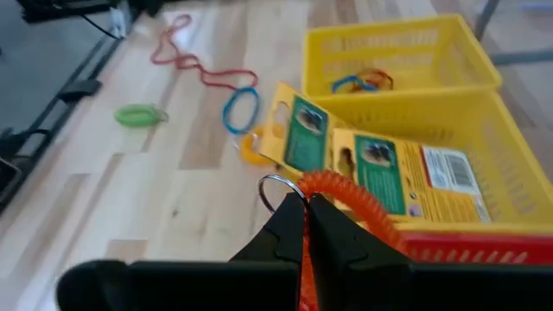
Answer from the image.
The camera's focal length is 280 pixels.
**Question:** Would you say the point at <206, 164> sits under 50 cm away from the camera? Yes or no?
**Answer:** yes

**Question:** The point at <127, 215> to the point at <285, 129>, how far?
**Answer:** roughly 18.1 cm

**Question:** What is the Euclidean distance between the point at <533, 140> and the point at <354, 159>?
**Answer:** Approximately 17.1 cm.

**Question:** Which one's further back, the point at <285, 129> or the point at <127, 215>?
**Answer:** That would be the point at <127, 215>.

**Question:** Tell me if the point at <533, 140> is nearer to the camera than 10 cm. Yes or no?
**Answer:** no

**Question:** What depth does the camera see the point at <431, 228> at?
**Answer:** Looks like 15.6 cm.

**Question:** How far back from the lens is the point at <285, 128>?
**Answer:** Around 19.3 cm.

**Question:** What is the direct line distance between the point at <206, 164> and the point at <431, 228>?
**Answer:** My estimate is 20.8 cm.

